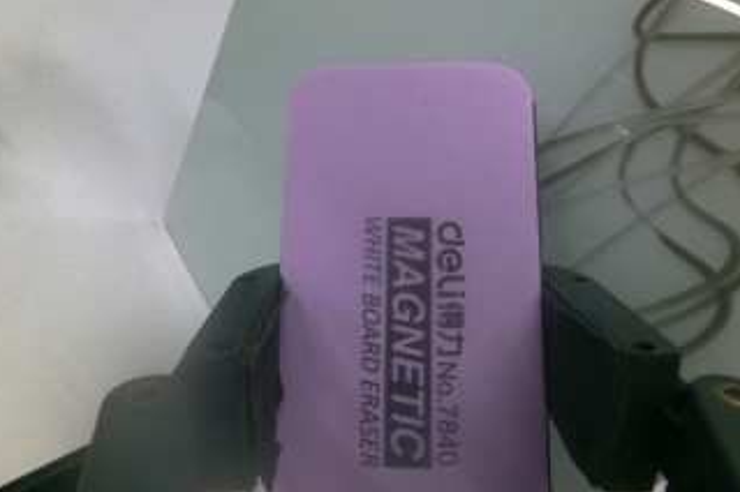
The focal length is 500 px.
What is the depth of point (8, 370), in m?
0.20
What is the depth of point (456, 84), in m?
0.09
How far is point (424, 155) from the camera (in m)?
0.09
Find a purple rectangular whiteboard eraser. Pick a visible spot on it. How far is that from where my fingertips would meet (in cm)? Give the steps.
Where the fingertips would meet: at (402, 301), depth ≈ 11.2 cm
Purple rectangular whiteboard eraser: at (412, 414), depth ≈ 8.0 cm
Forward = object depth − fingertip depth = 8.0 − 11.2 = -3.2 cm
Right of the fingertips ≈ -0.1 cm
Down from the fingertips ≈ 1.6 cm
Straight-line distance = √(forward² + right² + down²) = √((-3.2)² + (-0.1)² + 1.6²) = 3.6 cm
